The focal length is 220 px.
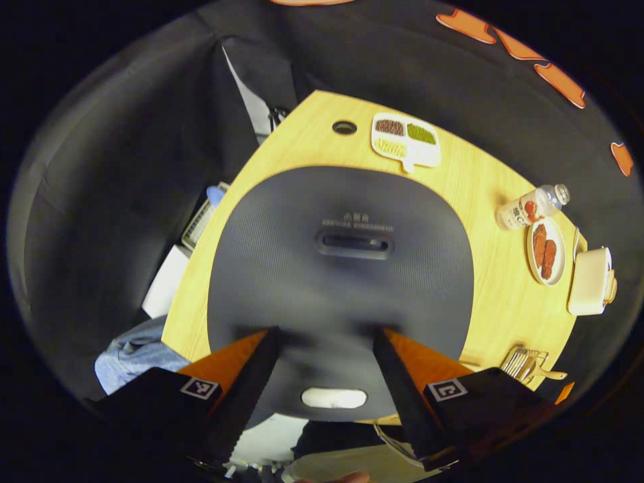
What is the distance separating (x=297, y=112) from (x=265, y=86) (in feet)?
1.437

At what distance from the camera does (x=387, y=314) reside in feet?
0.474

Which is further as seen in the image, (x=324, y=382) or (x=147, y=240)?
(x=147, y=240)

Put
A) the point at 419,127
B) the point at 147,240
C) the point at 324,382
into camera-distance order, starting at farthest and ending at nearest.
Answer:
the point at 147,240, the point at 419,127, the point at 324,382

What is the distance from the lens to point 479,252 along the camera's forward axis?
0.323 meters

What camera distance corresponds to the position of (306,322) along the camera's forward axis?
0.144 metres

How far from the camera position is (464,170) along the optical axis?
0.374 m

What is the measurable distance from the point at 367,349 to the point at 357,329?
20 millimetres

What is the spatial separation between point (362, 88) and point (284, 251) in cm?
61.1

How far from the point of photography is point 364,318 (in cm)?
14.4

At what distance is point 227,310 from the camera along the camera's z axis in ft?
0.478

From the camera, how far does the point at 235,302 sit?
147mm

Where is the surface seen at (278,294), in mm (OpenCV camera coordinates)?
(-32, 44, 149)

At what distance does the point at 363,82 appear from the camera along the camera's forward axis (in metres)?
0.432

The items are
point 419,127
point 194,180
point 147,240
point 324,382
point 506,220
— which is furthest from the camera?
point 194,180

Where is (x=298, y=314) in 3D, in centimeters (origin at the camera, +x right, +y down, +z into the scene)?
(-1.7, 6.0, 14.6)

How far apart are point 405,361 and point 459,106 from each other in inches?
23.29

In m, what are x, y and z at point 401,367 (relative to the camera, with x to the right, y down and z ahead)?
(0.042, 0.078, 0.091)

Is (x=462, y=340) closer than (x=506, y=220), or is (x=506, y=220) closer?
(x=462, y=340)

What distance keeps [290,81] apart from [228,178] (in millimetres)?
613

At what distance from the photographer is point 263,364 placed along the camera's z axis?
0.110m

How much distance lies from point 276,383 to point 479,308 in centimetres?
37.7

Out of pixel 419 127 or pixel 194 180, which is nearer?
pixel 419 127
